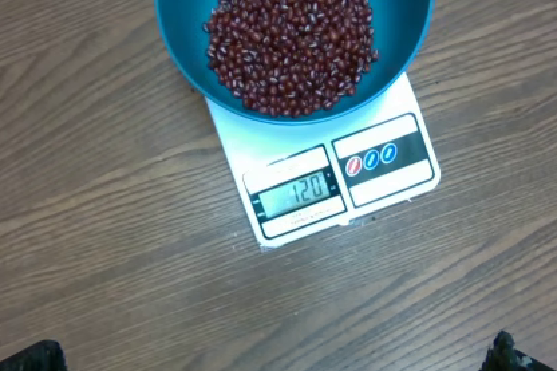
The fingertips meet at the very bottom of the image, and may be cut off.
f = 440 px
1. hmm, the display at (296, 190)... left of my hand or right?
Hmm, right.
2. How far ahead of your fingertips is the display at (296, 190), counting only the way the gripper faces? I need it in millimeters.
Roughly 241 millimeters.
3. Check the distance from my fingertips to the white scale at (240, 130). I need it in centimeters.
The gap is 26.3 centimeters.
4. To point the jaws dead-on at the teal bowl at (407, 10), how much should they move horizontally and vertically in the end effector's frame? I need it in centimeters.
Move 8.4 centimeters right and 6.7 centimeters up.
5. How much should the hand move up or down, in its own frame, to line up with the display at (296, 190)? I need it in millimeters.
Move 61 millimeters down.
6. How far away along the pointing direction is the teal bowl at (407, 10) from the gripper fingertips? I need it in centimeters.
Approx. 24.6 centimeters.
